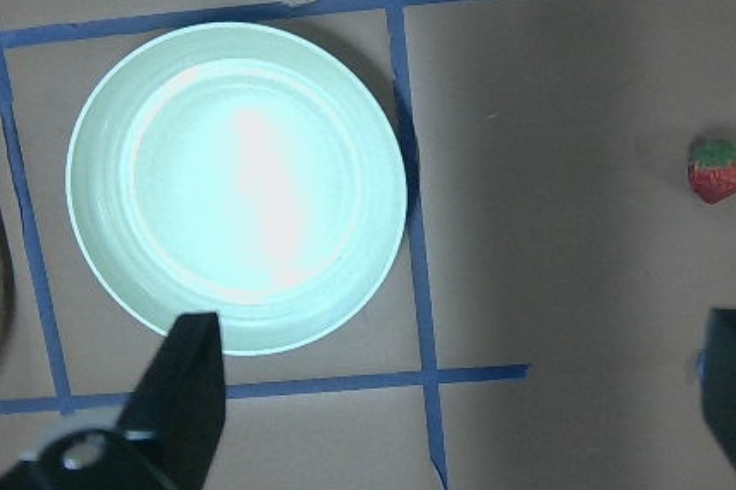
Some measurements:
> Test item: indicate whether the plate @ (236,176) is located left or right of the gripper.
left
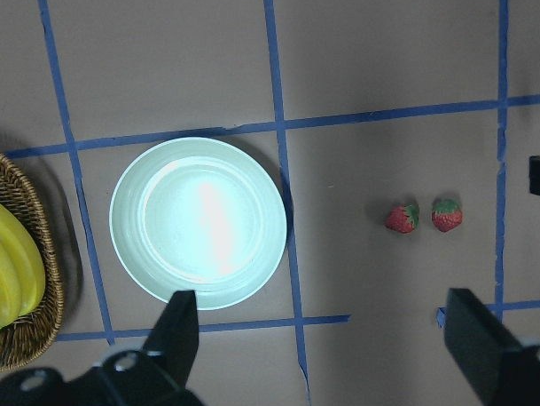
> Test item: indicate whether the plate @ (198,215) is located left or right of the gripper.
left
